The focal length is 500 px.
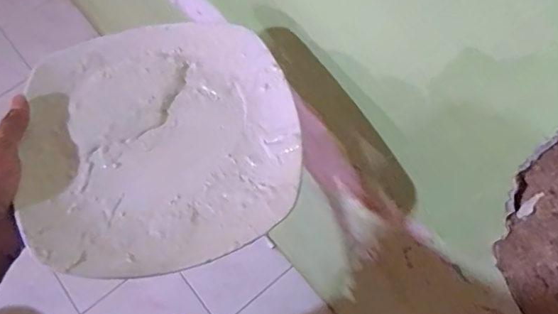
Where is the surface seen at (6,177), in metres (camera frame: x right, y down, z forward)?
(-0.211, 0.016, 0.389)

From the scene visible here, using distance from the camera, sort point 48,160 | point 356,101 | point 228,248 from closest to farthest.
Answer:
point 228,248 < point 48,160 < point 356,101

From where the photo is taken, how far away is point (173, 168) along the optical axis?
426 millimetres

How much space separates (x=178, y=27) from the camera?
1.553 ft

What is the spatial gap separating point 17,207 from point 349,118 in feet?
1.073

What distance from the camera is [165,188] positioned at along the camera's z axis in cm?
41.6

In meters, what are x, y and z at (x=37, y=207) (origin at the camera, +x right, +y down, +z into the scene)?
(-0.191, 0.040, 0.398)

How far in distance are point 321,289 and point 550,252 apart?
1.142 m

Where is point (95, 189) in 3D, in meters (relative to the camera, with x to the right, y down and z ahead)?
(-0.152, 0.027, 0.415)

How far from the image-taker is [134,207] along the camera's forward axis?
407 millimetres

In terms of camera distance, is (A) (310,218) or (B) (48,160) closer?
(B) (48,160)

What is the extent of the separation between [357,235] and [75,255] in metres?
0.471

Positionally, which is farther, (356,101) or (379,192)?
(379,192)

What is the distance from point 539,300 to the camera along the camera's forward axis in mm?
432

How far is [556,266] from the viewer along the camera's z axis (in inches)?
15.45

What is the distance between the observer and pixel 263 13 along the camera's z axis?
53.5cm

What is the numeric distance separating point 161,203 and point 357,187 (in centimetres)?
28.4

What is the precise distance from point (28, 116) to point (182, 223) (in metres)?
0.163

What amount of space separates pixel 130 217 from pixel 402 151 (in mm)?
262

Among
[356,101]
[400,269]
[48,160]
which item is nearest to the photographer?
[48,160]

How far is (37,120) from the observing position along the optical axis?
1.411ft

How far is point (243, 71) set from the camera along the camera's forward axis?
0.461m

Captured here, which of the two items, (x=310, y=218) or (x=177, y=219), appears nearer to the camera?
(x=177, y=219)
